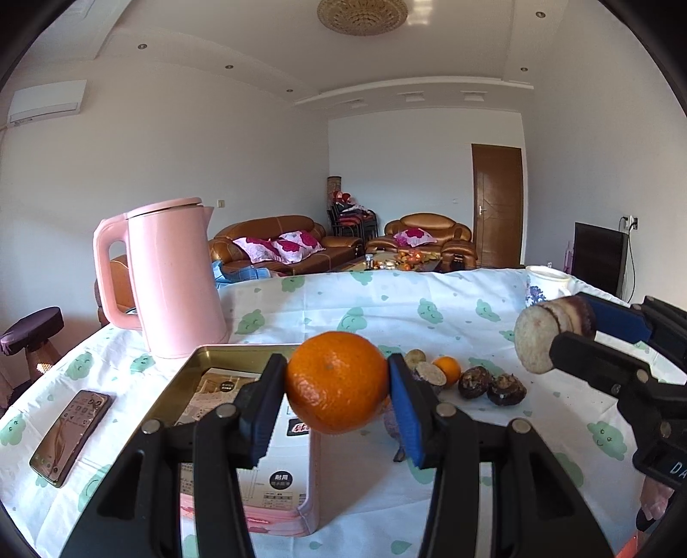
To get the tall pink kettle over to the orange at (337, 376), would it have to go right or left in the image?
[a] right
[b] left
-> a
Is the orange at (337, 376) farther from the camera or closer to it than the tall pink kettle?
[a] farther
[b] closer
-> b
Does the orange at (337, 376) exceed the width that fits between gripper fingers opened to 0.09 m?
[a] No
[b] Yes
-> a
